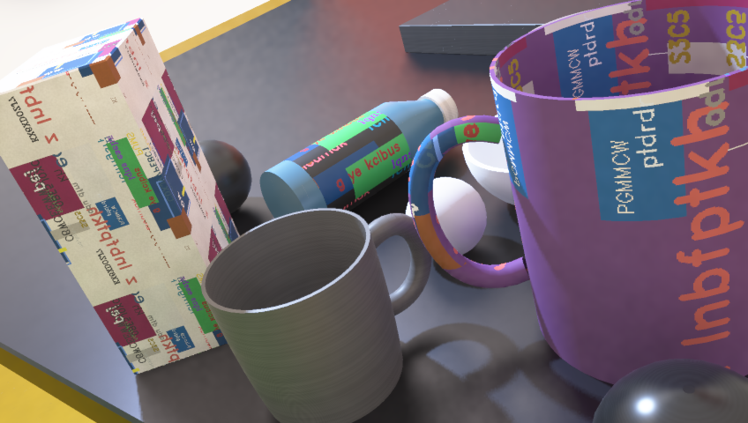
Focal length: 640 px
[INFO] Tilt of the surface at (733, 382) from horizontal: 27°
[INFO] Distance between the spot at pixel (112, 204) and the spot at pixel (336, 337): 125 millimeters
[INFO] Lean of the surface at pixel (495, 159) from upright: 34°
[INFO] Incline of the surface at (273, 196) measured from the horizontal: 90°
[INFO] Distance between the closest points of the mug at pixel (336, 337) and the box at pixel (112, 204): 30 millimeters
